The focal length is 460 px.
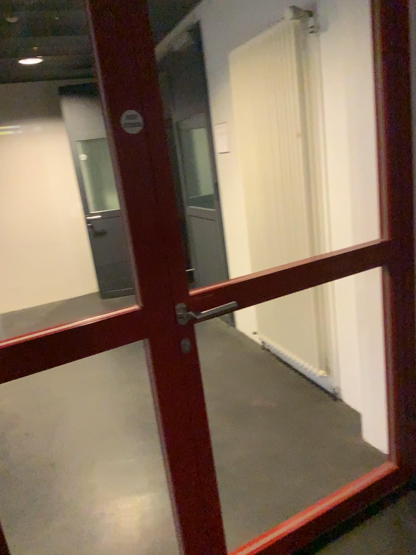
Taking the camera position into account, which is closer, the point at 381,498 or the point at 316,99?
the point at 381,498

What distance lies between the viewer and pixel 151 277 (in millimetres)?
1302

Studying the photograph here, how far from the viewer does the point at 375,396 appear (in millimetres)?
2213

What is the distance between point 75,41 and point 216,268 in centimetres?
219

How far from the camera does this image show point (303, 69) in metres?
2.34

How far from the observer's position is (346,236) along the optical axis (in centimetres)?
215

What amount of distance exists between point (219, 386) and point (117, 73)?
2324mm

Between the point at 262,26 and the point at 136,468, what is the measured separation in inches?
95.8

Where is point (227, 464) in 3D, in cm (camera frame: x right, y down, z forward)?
(10, 96, 230)

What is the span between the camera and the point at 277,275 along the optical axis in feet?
4.96

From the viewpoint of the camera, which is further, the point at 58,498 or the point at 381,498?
the point at 58,498

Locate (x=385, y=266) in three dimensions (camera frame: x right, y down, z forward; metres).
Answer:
(0.69, -0.02, 1.76)

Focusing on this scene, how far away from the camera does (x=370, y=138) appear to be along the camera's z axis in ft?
6.21

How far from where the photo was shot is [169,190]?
128 centimetres

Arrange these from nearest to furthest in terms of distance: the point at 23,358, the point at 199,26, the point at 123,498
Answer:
the point at 23,358, the point at 123,498, the point at 199,26

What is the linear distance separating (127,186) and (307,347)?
1.99 m

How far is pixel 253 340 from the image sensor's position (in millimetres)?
3656

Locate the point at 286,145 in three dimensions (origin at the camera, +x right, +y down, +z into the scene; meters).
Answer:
(0.44, -0.70, 2.55)

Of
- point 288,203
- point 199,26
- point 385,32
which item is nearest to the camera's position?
point 385,32

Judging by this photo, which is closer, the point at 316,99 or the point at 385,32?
the point at 385,32

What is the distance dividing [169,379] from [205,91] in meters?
2.77

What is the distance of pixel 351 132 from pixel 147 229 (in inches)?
46.2

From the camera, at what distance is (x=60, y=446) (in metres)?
2.64
